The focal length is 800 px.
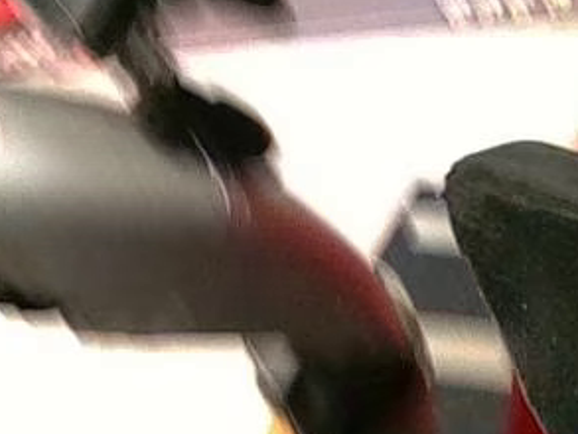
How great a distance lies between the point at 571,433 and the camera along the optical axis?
0.090 m

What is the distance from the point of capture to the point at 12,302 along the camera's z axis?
29.2 cm

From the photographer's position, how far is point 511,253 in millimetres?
95

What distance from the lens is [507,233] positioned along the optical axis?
0.312ft

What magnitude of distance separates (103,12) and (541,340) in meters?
0.232

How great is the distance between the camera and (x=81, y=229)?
0.286 m

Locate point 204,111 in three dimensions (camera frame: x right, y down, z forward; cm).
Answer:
(-3.4, -4.3, 32.1)

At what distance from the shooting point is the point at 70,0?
28.5 cm

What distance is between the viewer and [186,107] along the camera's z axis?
12.43 inches

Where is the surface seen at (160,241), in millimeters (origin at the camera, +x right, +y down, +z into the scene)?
(-49, 9, 302)

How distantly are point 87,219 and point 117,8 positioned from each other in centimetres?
7.8

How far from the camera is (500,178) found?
0.315 ft

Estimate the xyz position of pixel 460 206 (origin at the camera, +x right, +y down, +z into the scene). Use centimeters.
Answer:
(2.1, -0.1, 10.6)

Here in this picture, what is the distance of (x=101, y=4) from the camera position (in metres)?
0.283
